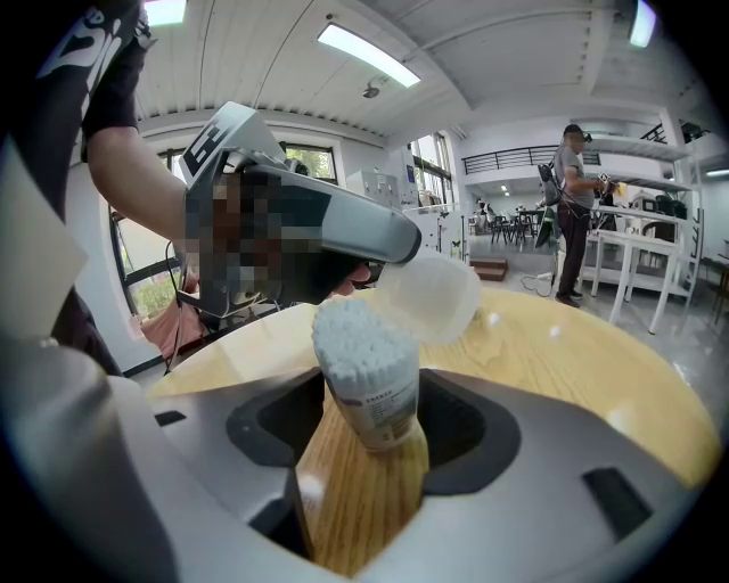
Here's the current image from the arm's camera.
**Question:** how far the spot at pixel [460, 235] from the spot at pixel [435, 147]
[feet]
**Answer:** 20.8 ft

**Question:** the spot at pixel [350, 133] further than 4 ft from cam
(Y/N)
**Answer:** Y

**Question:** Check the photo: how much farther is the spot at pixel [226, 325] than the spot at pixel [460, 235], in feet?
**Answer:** 4.5 ft

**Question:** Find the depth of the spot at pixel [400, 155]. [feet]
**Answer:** 11.6 ft

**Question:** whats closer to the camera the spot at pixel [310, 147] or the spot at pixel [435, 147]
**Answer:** The spot at pixel [310, 147]

